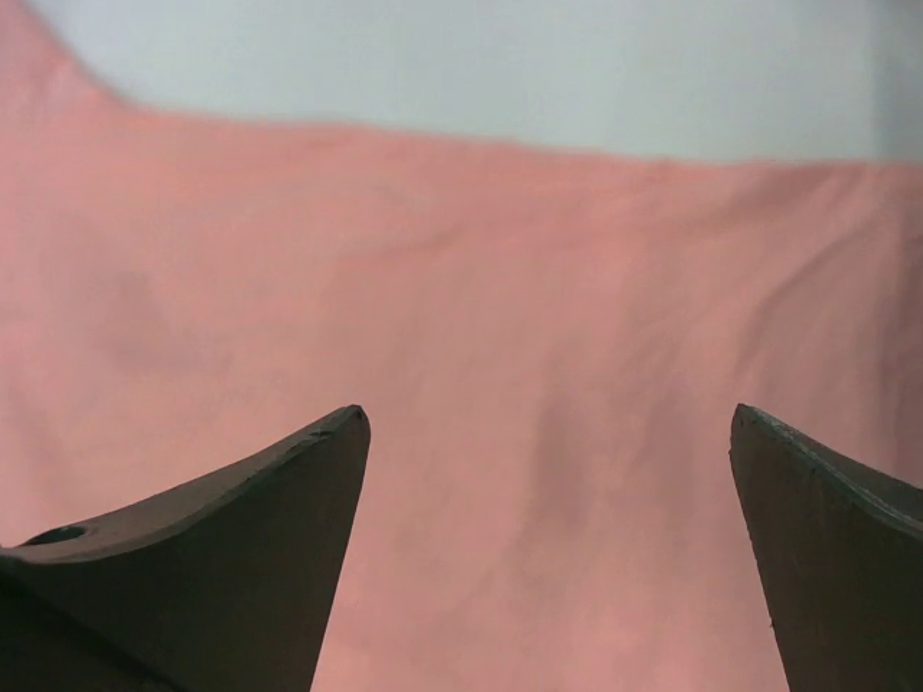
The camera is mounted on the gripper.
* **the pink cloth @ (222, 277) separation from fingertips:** 21.2 centimetres.
